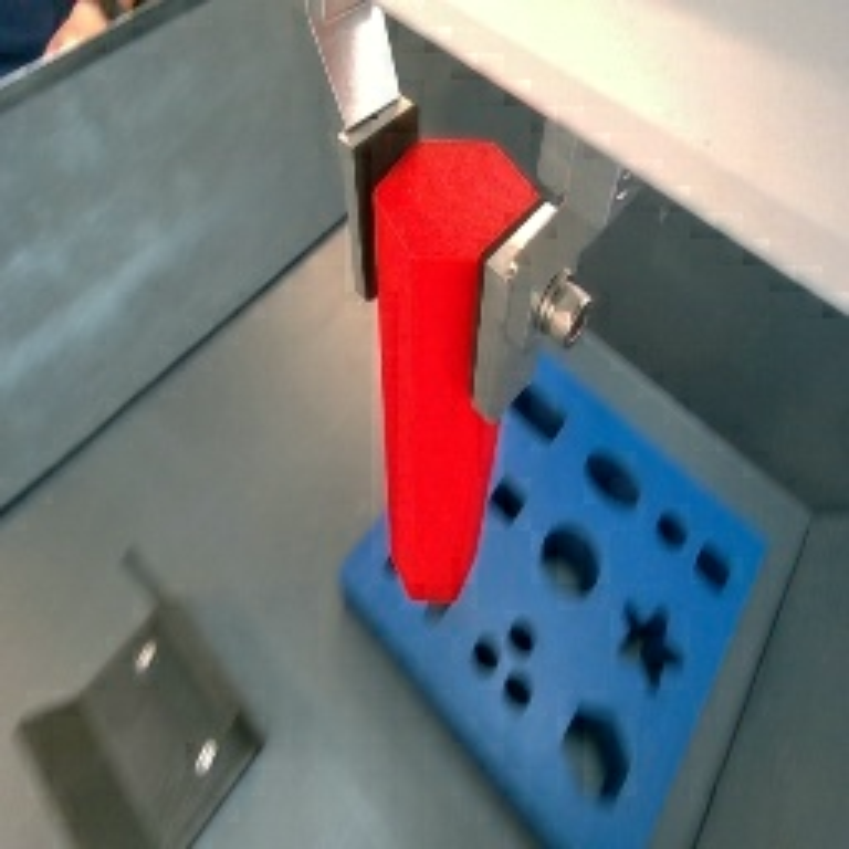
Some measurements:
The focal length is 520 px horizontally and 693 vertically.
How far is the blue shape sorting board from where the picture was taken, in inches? 13.9
